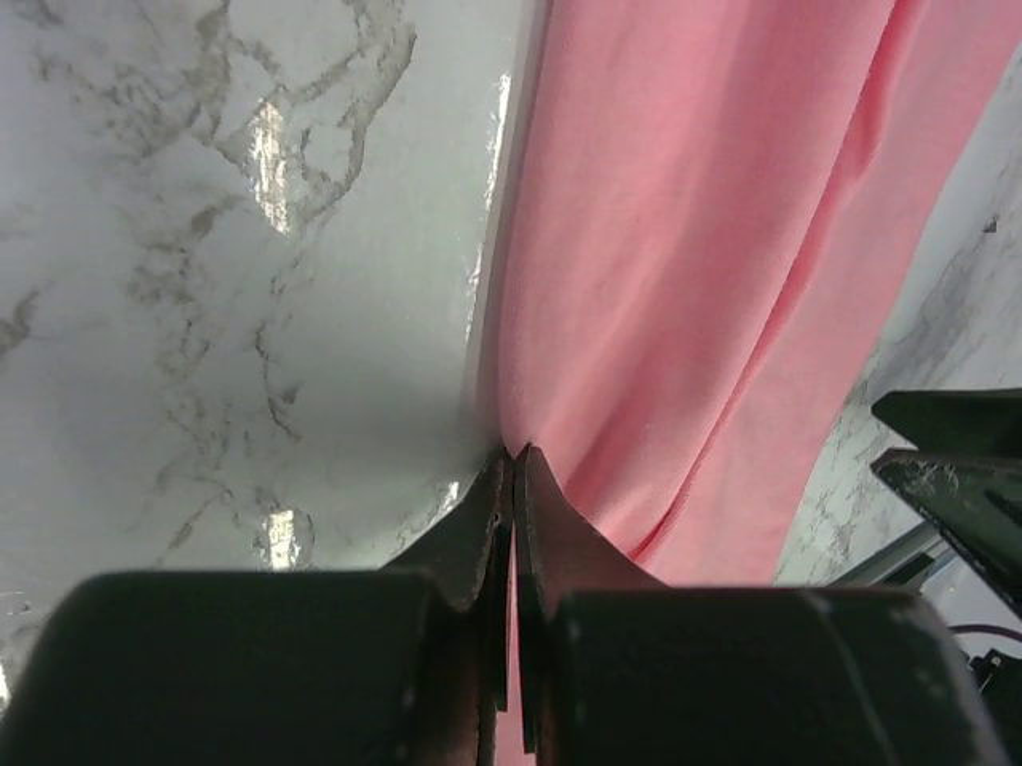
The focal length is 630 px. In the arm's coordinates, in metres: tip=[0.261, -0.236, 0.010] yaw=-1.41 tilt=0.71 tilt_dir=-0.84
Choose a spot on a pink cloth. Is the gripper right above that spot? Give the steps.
Pink cloth: at (740, 160)
Spot straight below the gripper: (504, 456)
Gap right in the image ≈ 0.067 m
Gap up in the image ≈ 0.062 m
Image right, in the arm's axes = (cos(yaw), sin(yaw)) = (cos(-1.41), sin(-1.41)) = (0.160, -0.987)
Image up, in the arm's axes = (-sin(yaw), cos(yaw)) = (0.987, 0.160)
Move = gap right × image right + gap up × image up = 0.067 × (0.160, -0.987) + 0.062 × (0.987, 0.160) = (0.072, -0.056) m
New position = tip + move = (0.261, -0.236) + (0.072, -0.056) = (0.333, -0.292) m
Distance to move = √(0.072² + (-0.056)²) = 0.091 m
Lined up (within 0.02 m)? 0.091 ≥ 0.02, so no
